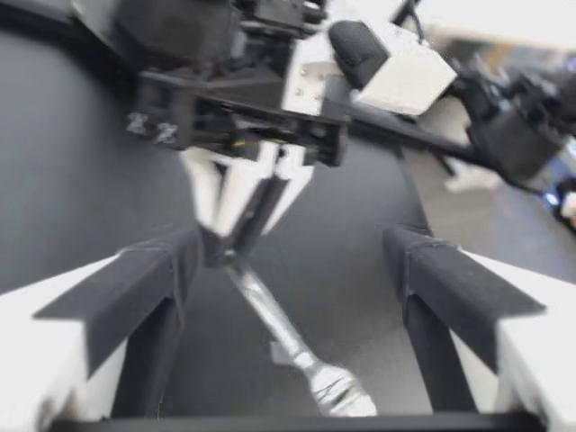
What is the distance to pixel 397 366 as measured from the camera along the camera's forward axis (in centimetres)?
47.4

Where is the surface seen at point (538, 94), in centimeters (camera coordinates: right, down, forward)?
(29.4, -15.0, 72.4)

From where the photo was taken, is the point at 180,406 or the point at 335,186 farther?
the point at 335,186

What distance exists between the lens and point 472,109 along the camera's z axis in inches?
31.87

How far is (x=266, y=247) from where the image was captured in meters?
0.49

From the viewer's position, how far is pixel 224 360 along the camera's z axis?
406 mm

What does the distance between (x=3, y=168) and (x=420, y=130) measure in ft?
1.55

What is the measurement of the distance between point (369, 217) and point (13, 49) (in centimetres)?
36.0

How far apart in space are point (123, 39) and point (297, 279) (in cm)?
29.0

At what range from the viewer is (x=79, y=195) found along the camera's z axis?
43.6 centimetres

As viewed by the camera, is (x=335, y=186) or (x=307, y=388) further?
(x=335, y=186)

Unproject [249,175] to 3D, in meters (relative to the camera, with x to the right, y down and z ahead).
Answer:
(-0.029, -0.020, 0.299)

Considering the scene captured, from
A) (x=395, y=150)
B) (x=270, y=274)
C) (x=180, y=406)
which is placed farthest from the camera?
(x=395, y=150)

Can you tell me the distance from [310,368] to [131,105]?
0.28 metres

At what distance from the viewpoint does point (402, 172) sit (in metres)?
0.66

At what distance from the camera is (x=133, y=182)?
468 mm

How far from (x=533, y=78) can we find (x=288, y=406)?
56.0 centimetres

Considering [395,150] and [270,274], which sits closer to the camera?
[270,274]

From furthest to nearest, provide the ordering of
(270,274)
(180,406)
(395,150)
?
(395,150) → (270,274) → (180,406)

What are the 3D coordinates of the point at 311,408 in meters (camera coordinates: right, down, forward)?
(0.004, 0.141, 0.414)

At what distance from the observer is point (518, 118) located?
2.413 feet

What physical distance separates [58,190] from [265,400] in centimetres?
21.9

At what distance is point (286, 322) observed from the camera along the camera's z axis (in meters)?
0.45
